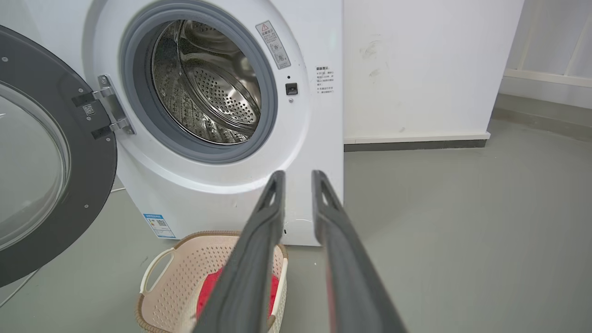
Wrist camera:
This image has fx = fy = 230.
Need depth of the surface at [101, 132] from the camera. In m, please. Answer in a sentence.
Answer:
The z-distance from the camera to the surface at [101, 132] is 0.492 m.
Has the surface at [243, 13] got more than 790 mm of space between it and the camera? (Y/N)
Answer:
N.
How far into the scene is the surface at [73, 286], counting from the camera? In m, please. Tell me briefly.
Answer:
The surface at [73, 286] is at a depth of 0.686 m.
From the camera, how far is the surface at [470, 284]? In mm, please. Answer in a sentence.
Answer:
The z-distance from the camera to the surface at [470, 284] is 558 mm.
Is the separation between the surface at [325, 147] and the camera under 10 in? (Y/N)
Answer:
N.
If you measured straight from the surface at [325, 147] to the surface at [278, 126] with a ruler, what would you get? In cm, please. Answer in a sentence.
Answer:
The vector from the surface at [325, 147] to the surface at [278, 126] has a length of 11.2 cm.
